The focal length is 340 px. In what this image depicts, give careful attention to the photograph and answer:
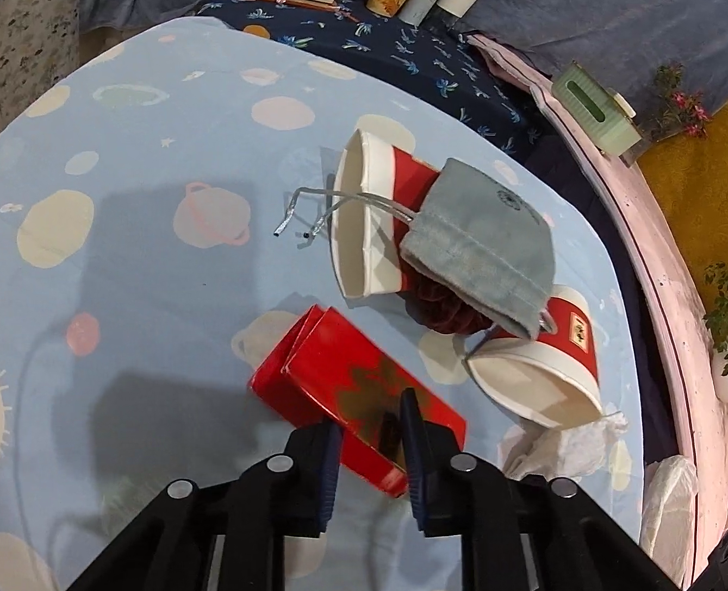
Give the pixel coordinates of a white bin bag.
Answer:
[669,498]

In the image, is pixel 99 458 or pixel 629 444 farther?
pixel 629 444

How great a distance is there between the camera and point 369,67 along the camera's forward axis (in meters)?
0.402

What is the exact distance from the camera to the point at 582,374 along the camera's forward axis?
14.4 centimetres

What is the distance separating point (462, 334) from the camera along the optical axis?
0.609ft

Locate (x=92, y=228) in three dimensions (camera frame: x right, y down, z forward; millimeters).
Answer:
(-139, -36, 127)

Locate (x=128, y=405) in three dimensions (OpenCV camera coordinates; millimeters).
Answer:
(-95, 43, 104)

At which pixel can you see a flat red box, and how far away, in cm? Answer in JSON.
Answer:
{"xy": [347, 389], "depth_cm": 11.3}

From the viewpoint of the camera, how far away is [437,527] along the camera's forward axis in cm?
6.2

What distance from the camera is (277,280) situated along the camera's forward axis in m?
0.156

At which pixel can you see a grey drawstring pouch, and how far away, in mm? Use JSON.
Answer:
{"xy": [479, 243], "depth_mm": 134}

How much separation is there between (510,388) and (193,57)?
0.363 m

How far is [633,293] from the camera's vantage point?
0.472m

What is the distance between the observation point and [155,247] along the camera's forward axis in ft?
0.451

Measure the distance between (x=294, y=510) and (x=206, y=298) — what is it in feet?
0.341

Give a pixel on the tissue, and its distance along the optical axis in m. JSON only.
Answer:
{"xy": [567, 449], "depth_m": 0.128}

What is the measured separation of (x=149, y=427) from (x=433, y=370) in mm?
138

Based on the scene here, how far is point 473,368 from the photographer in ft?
0.583

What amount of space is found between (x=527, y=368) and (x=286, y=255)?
135 mm

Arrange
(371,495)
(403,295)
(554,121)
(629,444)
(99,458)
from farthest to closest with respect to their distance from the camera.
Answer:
1. (554,121)
2. (629,444)
3. (403,295)
4. (371,495)
5. (99,458)

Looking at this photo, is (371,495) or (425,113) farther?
(425,113)

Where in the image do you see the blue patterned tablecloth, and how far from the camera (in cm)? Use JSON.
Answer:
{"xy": [125, 243], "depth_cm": 13.2}
